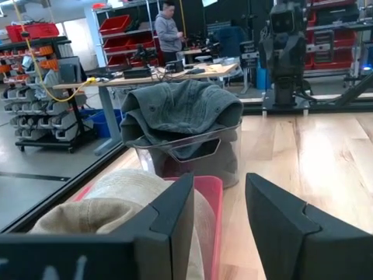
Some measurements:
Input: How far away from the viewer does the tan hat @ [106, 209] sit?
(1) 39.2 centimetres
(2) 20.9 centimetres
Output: (2) 20.9 centimetres
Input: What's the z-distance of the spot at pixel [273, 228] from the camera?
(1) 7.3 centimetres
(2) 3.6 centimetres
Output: (1) 7.3 centimetres
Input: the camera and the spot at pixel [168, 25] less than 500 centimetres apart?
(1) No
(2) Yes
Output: (2) Yes
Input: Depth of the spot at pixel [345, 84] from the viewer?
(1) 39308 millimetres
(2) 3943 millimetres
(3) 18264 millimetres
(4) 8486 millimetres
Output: (2) 3943 millimetres
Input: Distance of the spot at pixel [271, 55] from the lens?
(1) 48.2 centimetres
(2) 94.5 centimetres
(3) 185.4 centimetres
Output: (1) 48.2 centimetres
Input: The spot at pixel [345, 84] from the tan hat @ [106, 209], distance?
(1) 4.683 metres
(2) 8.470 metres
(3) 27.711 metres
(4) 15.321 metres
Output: (1) 4.683 metres
